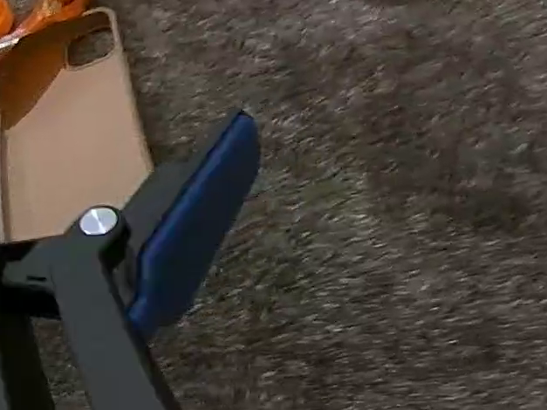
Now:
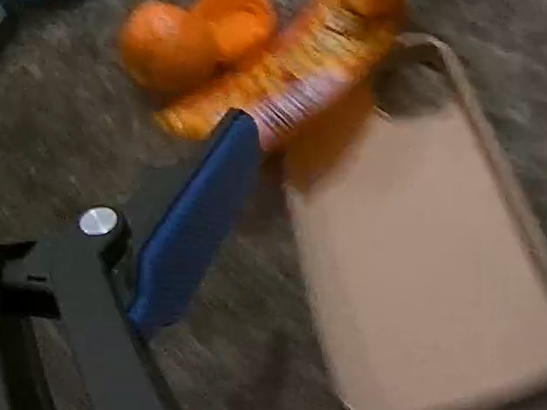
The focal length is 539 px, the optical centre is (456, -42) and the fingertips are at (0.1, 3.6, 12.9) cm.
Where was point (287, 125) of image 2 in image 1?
out of view
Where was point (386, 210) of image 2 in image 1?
[55, 127]
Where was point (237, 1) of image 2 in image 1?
out of view
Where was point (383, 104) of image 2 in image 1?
[71, 61]
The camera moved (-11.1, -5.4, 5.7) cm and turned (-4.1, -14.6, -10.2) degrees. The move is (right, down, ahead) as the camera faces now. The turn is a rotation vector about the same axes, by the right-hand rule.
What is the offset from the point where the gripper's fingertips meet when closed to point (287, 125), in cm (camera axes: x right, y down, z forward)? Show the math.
Match in image 1: out of view, so can't triangulate
Depth by eye ~ 16.2 cm
Right of the camera ~ -5.4 cm
Down from the camera ~ 5.4 cm
Offset = (right, down, depth) - fingertips = (-5.4, 5.4, 16.2) - (0.1, 3.6, 12.9) = (-5.5, 1.8, 3.3) cm
If I closed now, would that point be between the fingertips? no
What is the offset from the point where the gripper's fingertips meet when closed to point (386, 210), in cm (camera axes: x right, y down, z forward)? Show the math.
Match in image 1: (55, 127)
Lens distortion: noticeable, but triangulation still works here
Corrected for the turn = (55, 127) rotated by (4.1, 14.6, 10.2) degrees = (225, 14)
Disparity in y = 14 - 210 = -196 px
Pixels from centre = 14 - (-42) = 56 px
Depth = (focal length * move down - pixels from centre * move ahead) / disparity = (539 * (-5.4) - 56 * 5.7) / (-196) = (-2910.6 - 319.2) / (-196) = -3229.8 / (-196) = 16.5 cm
Right of the camera ~ -2.3 cm
Down from the camera ~ 8.4 cm
Offset = (right, down, depth) - fingertips = (-2.3, 8.4, 16.5) - (0.1, 3.6, 12.9) = (-2.4, 4.8, 3.6) cm
If I closed now, would that point be between the fingertips? no
